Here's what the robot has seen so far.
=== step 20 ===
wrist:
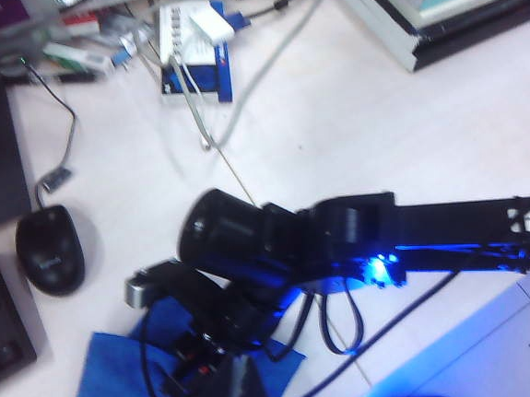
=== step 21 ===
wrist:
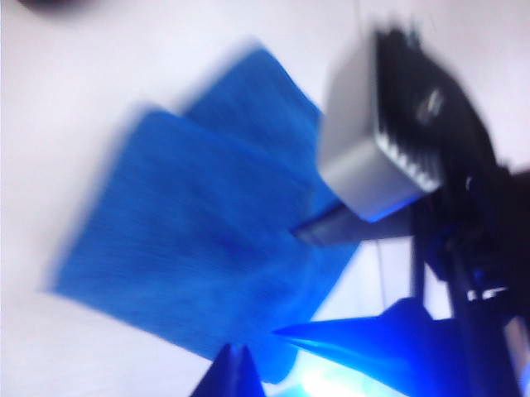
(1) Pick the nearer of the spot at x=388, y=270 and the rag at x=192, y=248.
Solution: the rag at x=192, y=248
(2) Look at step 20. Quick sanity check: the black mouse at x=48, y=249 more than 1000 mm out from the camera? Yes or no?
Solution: no
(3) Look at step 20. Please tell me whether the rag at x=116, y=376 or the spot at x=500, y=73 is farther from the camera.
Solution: the spot at x=500, y=73
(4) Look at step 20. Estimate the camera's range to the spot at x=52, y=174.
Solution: about 534 mm
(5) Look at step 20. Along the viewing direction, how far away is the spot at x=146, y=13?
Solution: about 657 mm
